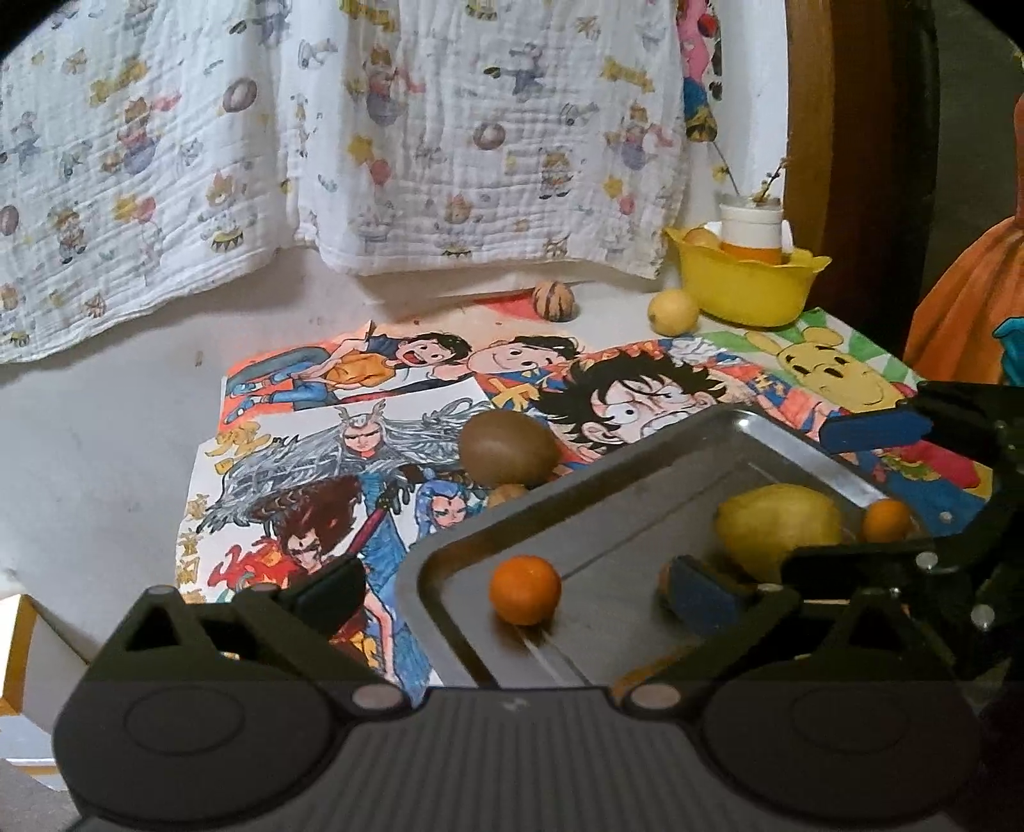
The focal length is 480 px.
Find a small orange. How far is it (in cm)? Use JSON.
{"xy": [525, 589], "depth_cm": 20.6}
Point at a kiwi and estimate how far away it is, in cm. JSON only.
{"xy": [509, 448], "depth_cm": 29.1}
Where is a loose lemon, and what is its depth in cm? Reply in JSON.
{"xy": [672, 311], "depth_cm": 49.6}
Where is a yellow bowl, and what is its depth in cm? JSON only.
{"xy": [746, 282], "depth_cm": 48.6}
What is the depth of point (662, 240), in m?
0.578
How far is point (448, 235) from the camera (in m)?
0.469
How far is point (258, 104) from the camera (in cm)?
31.6
